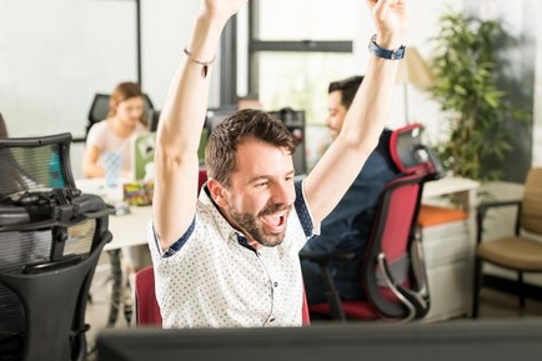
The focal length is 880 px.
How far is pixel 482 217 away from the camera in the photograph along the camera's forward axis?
508 centimetres

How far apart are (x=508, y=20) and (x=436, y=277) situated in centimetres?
184

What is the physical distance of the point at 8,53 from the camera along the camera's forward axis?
21.6ft

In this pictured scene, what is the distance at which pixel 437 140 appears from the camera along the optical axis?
6.02 m

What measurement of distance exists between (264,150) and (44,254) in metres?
1.35

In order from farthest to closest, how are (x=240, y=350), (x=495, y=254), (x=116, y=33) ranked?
(x=116, y=33), (x=495, y=254), (x=240, y=350)

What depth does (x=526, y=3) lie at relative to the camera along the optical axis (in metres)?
5.51

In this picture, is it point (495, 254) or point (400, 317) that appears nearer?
point (400, 317)

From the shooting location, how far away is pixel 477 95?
217 inches

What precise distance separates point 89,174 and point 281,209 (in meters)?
3.93

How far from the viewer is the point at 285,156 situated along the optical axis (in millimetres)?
1646

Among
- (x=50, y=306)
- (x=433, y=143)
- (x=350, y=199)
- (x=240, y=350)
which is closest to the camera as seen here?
(x=240, y=350)

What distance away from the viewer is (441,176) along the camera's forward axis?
3.51 metres

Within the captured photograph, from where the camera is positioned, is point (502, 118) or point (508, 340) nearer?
point (508, 340)

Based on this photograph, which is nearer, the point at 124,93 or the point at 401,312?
the point at 401,312

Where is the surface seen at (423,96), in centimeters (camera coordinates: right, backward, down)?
(108, -621, -59)

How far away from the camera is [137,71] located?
24.5ft

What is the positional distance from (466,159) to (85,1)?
3.30 meters

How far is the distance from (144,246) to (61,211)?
1.69 metres

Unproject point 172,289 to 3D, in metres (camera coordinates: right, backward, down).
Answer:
(-0.19, -1.66, 0.21)

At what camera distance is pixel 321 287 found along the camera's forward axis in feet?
11.6

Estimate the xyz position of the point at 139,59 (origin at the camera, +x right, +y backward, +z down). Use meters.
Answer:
(-1.12, -7.44, -1.03)

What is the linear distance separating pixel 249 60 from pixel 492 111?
310cm
